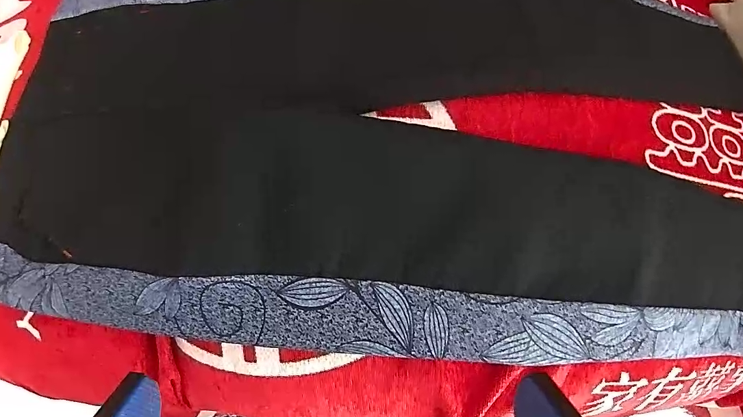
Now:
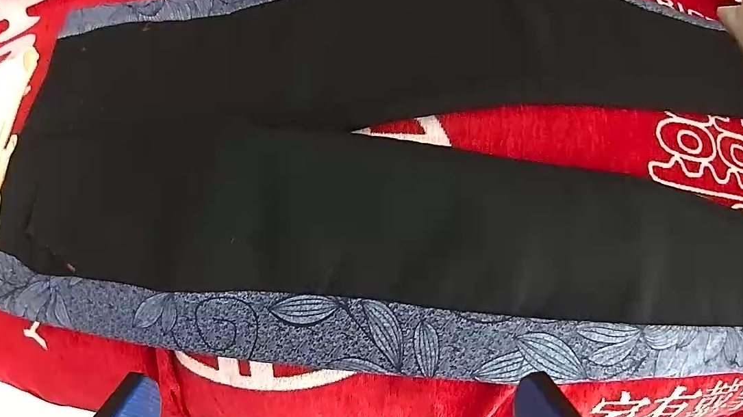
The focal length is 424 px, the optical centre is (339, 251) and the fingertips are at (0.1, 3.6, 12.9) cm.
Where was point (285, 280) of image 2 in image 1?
[294, 263]
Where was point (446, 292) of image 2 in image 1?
[454, 275]
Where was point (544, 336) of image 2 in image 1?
[549, 317]
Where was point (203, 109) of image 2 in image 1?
[204, 91]
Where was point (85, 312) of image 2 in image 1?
[83, 300]
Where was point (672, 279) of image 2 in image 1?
[672, 263]
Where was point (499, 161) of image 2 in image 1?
[504, 146]
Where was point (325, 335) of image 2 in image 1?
[335, 319]
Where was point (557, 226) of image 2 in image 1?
[560, 210]
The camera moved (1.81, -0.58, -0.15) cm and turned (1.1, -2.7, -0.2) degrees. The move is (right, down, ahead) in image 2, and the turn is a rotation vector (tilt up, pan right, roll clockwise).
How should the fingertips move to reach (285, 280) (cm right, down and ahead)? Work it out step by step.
Match in image 1: (294, 263)
Lens distortion: small
With the camera's turn undone = (294, 263) rotated by (-1.1, 2.7, 0.2) degrees = (314, 271)
Shift in x = 314 - 285 = 29 px
Pixels from centre = 314 - 339 = -25 px
Depth = (focal length * move right - pixels from centre * move ahead) / shift = (424 * 1.81 - (-25) * (-0.15)) / 29 = (767.44 - 3.75) / 29 = 763.69 / 29 = 26.3 cm
Right of the camera = (x - centre x) * depth / focal length = (285 - 339) * 26.3 / 424 = -3.3 cm
Down from the camera = (y - centre y) * depth / focal length = (280 - 251) * 26.3 / 424 = 1.8 cm
From the fingertips = (right, down, depth) - fingertips = (-3.3, 1.8, 26.3) - (0.1, 3.6, 12.9) = (-3.4, -1.8, 13.4) cm
Would the fingertips close on that exact spot? no
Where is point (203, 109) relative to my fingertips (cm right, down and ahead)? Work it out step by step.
Match in image 1: (204, 91)
Lens distortion: large, but it mostly cancels out here
With the camera's turn undone = (204, 91) rotated by (-1.1, 2.7, 0.2) degrees = (227, 102)
Shift in x = 227 - 203 = 24 px
Pixels from centre = 227 - 339 = -112 px
Depth = (focal length * move right - pixels from centre * move ahead) / shift = (424 * 1.81 - (-112) * (-0.15)) / 24 = (767.44 - 16.8) / 24 = 750.64 / 24 = 31.3 cm
Right of the camera ~ -10.9 cm
Down from the camera ~ -11.4 cm
From the fingertips = (right, down, depth) - fingertips = (-10.9, -11.4, 31.3) - (0.1, 3.6, 12.9) = (-11.0, -15.0, 18.4) cm
Would the fingertips close on that exact spot? no
